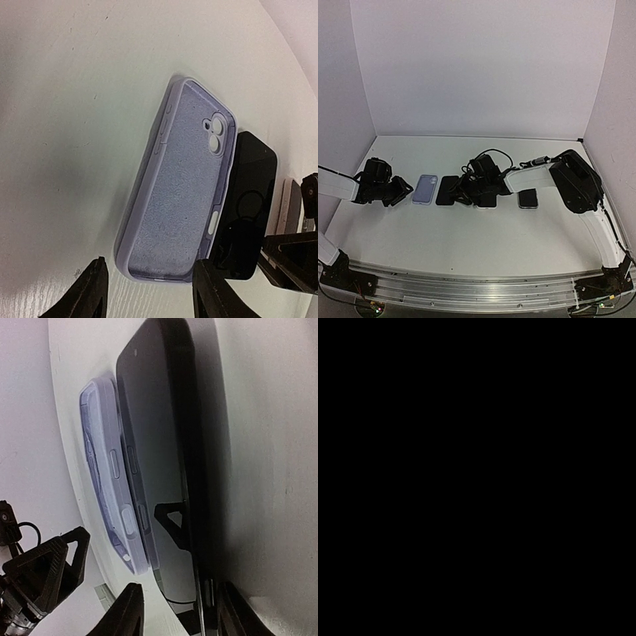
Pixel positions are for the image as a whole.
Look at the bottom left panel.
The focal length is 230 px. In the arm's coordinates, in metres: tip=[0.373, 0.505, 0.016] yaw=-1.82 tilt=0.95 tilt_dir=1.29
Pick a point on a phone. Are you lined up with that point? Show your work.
Phone: at (167, 470)
Going straight down, the gripper lands at: (187, 589)
Error right in the picture: about -0.012 m
Error up in the picture: about 0.055 m
Picture right, in the arm's axes = (cos(yaw), sin(yaw)) = (cos(-1.82), sin(-1.82)) = (-0.247, -0.969)
Picture up, in the arm's axes = (-sin(yaw), cos(yaw)) = (0.969, -0.247)
Move = error right * picture right + error up * picture up = -0.012 * (-0.247, -0.969) + 0.055 * (0.969, -0.247) = (0.056, -0.002) m
New position = tip + move = (0.373, 0.505) + (0.056, -0.002) = (0.429, 0.503) m
Length of the move = sqrt(0.056^2 + (-0.002)^2) = 0.056 m
Lined up (within 0.02 m)? 0.056 >= 0.02, so no
